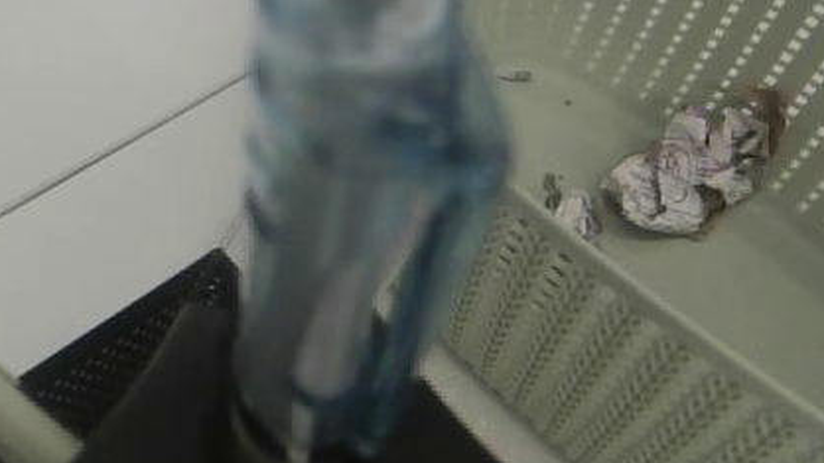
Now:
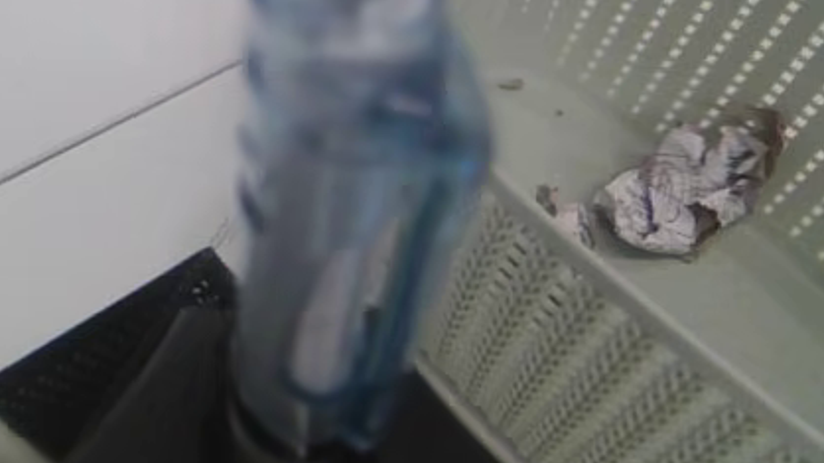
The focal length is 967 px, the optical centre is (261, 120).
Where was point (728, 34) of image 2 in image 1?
[726, 19]
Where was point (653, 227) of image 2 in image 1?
[661, 208]
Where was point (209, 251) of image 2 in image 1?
[220, 251]
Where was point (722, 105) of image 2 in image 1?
[725, 87]
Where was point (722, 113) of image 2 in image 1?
[725, 95]
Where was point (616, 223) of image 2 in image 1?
[623, 207]
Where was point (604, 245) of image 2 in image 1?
[613, 227]
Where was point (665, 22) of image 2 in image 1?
[666, 10]
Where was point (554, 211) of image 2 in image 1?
[559, 198]
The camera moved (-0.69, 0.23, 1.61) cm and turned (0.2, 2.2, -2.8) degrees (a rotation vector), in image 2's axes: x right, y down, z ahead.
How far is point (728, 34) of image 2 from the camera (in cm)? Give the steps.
In image 1: (726, 19)
Lens distortion: small
Corrected for the turn = (726, 19) rotated by (-0.2, -2.2, 2.8) degrees = (685, 46)
Parallax in x = 685 - 728 = -43 px
Pixels from centre = 685 - 261 = 424 px
Depth = (focal length * move right - pixels from centre * move ahead) / parallax = (967 * (-0.69) - 424 * 1.61) / (-43) = (-667.23 - 682.64) / (-43) = -1349.87 / (-43) = 31.4 cm
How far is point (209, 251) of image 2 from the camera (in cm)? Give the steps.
In image 1: (220, 251)
Lens distortion: small
Corrected for the turn = (220, 251) rotated by (-0.2, -2.2, 2.8) degrees = (176, 252)
Parallax in x = 176 - 209 = -33 px
Pixels from centre = 176 - 261 = -85 px
Depth = (focal length * move right - pixels from centre * move ahead) / parallax = (967 * (-0.69) - (-85) * 1.61) / (-33) = (-667.23 - (-136.85)) / (-33) = -530.38 / (-33) = 16.1 cm
